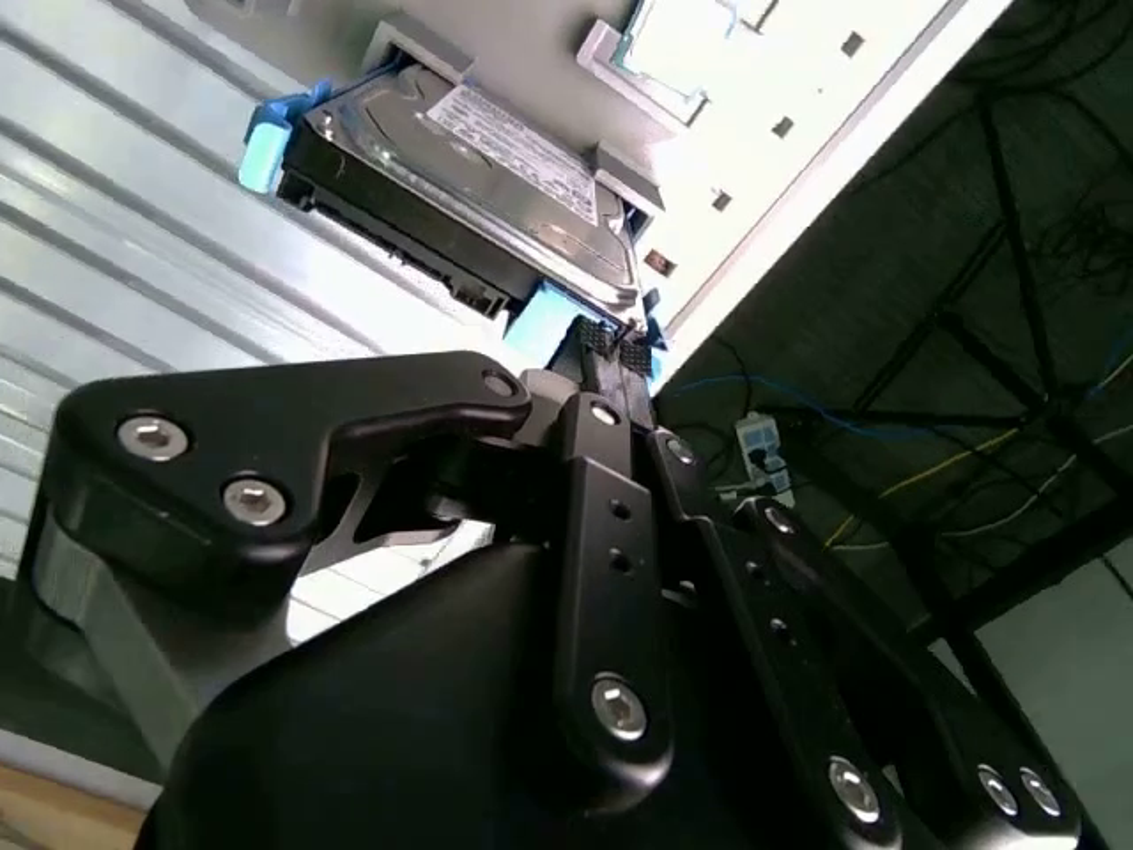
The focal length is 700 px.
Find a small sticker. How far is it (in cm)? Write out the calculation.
Location: (466, 114)
Edge pixels: (443, 98), (595, 199)
Span in the image = √((595 - 443)² + (199 - 98)²) = 182 px
Actual span ≈ 6.1 cm
Depth = focal length · actual span / span in the image = 700 · 6.1 / 182 = 23.5 cm
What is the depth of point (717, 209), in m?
0.32
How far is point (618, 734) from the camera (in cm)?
6.2
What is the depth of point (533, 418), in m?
0.12
